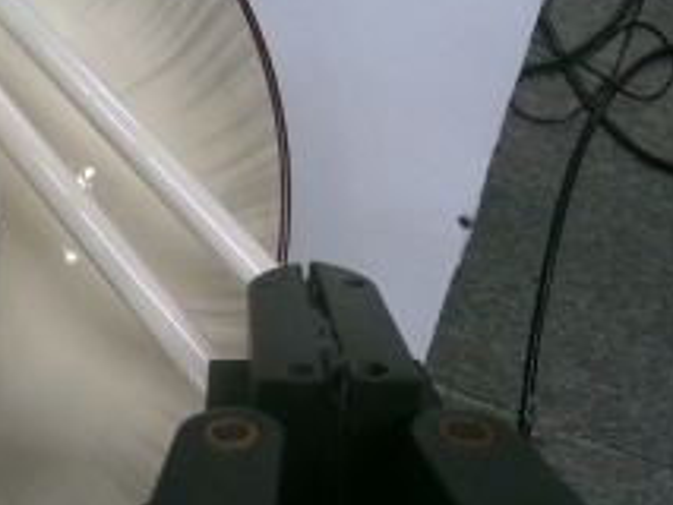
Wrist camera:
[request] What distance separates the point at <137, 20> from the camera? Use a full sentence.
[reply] By my estimate, the point at <137, 20> is 5.5 inches from the camera.
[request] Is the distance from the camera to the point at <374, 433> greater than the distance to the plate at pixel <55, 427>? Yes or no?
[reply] no
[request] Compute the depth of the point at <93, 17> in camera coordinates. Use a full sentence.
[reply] The camera is separated from the point at <93, 17> by 5.6 inches.
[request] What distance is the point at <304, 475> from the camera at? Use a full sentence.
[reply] In camera coordinates, the point at <304, 475> has a depth of 3.1 inches.
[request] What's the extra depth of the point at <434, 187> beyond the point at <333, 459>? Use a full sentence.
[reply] Behind the point at <333, 459>, at a greater camera distance, sits the point at <434, 187>, by 3.4 inches.
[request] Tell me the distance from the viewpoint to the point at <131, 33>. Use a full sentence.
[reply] Looking through the camera, the point at <131, 33> is about 5.5 inches away.
